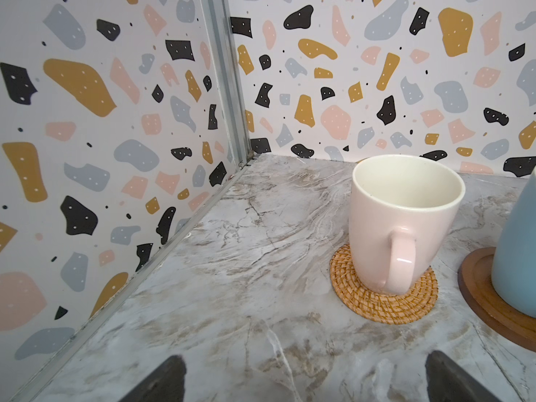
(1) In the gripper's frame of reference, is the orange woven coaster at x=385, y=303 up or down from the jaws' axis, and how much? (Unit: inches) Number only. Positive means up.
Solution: -2.8
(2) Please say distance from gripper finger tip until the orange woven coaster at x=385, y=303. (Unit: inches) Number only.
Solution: 6.2
